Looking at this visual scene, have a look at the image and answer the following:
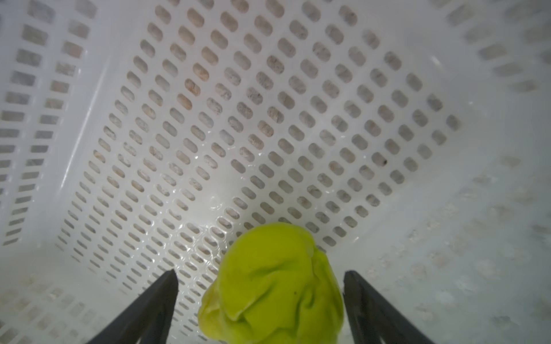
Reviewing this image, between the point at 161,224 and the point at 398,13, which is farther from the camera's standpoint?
the point at 161,224

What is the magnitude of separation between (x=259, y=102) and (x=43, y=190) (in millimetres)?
169

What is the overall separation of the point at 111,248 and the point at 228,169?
0.406 feet

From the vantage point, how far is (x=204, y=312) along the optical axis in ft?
0.376

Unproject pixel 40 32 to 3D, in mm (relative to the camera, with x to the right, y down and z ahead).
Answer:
(-106, -62, 92)

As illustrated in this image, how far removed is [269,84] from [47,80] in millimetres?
122

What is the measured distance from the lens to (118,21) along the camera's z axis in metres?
0.110

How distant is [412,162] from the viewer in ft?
0.387

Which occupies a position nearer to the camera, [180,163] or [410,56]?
[410,56]

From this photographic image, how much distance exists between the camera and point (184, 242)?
15.6cm

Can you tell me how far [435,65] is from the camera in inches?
4.14

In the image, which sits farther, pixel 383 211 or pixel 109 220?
pixel 109 220

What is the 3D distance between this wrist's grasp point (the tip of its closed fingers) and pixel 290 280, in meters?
0.013

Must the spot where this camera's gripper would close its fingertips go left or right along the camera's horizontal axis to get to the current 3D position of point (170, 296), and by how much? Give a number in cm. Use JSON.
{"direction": "left", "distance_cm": 4.2}

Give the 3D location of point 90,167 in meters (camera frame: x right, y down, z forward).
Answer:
(-0.128, -0.003, 0.143)

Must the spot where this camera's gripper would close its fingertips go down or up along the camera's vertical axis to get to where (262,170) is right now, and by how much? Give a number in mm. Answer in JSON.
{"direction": "up", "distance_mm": 52}

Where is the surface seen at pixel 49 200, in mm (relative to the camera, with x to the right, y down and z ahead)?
(-166, 21, 150)

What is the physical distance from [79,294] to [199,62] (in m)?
0.206

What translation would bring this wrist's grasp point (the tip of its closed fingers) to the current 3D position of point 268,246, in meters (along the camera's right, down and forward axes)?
(0.002, -0.013, 0.010)

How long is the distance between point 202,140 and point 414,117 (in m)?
0.133

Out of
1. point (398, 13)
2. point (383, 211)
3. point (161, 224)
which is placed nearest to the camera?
point (398, 13)

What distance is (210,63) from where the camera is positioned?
11.7cm

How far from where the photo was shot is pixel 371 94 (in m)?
0.114

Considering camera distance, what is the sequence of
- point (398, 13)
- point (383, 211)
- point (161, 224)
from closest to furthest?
point (398, 13) → point (383, 211) → point (161, 224)

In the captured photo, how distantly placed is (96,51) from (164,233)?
121 mm

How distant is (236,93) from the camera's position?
0.121 meters

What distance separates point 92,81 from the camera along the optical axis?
0.121 metres
